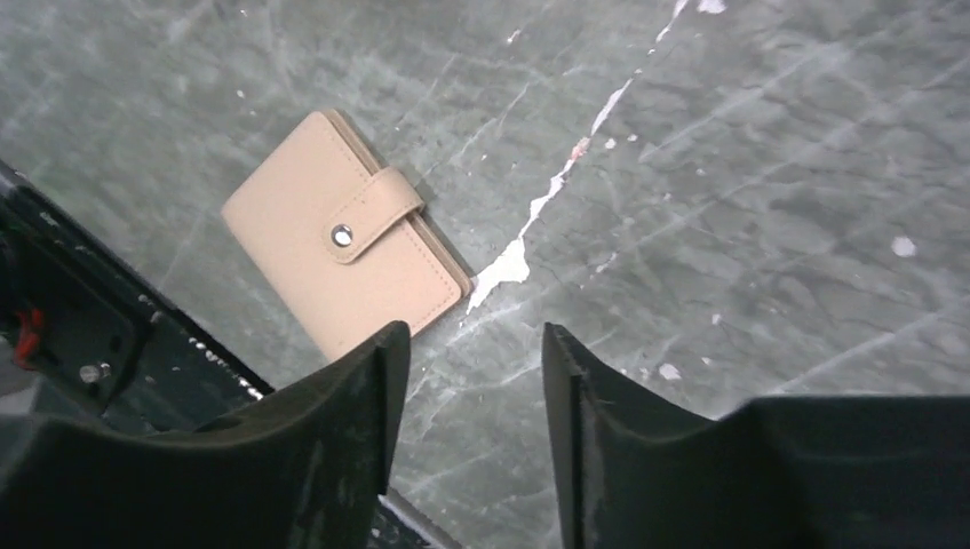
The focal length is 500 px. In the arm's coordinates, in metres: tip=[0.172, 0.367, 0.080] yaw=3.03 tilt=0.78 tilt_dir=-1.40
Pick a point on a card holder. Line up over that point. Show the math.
Card holder: pixel (321, 214)
Going straight down, the gripper lands at: (524, 294)
Offset right in the image ≈ -0.088 m
Offset up in the image ≈ 0.034 m
Image right, in the arm's axes = (cos(yaw), sin(yaw)) = (cos(3.03), sin(3.03)) = (-0.994, 0.111)
Image up, in the arm's axes = (-sin(yaw), cos(yaw)) = (-0.111, -0.994)
Move = offset right * image right + offset up * image up = -0.088 * (-0.994, 0.111) + 0.034 * (-0.111, -0.994) = (0.084, -0.044) m
New position = tip + move = (0.172, 0.367) + (0.084, -0.044) = (0.256, 0.323) m
Distance to move = sqrt(0.084^2 + (-0.044)^2) = 0.095 m
Lined up before the move (within 0.02 m)? 0.095 >= 0.02, so no
